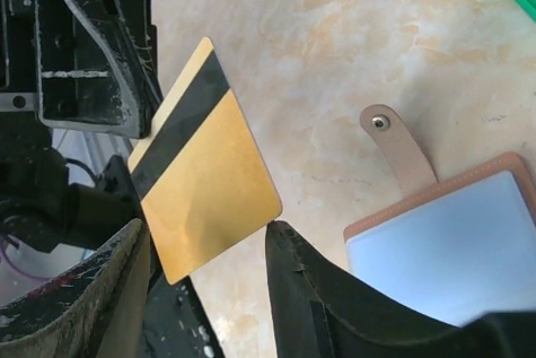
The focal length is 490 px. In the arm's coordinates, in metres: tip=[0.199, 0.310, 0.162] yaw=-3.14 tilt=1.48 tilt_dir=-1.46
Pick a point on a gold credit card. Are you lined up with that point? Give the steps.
Gold credit card: pixel (200, 173)
Going straight down, the gripper lands at: (212, 230)
Gap right in the image ≈ 0.003 m
Gap up in the image ≈ 0.016 m
Image right, in the arm's axes = (cos(yaw), sin(yaw)) = (cos(-3.14), sin(-3.14)) = (-1.000, -0.002)
Image up, in the arm's axes = (-sin(yaw), cos(yaw)) = (0.002, -1.000)
Move = gap right · image right + gap up · image up = 0.003 · (-1.000, -0.002) + 0.016 · (0.002, -1.000) = (-0.003, -0.016) m
Goal = tip + move = (0.199, 0.310) + (-0.003, -0.016) = (0.196, 0.294) m
Length of the move = √((-0.003)² + (-0.016)²) = 0.016 m
Lined up (within 0.02 m)? 0.016 < 0.02, so yes
